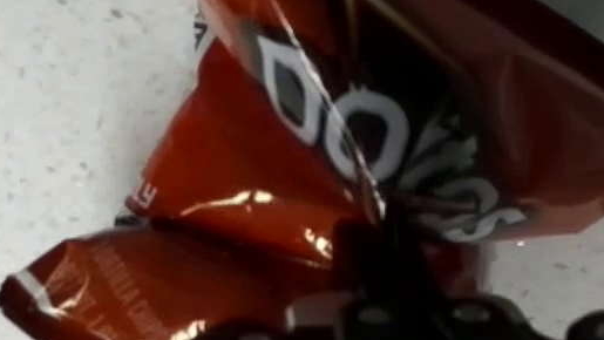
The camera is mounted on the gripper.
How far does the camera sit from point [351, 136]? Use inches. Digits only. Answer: 6
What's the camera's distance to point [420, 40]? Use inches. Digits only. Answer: 6
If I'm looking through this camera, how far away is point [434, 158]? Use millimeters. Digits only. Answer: 151
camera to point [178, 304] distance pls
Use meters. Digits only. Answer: 0.17
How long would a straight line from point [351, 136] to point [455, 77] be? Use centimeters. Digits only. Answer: 2
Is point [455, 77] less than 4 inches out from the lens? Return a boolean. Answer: False
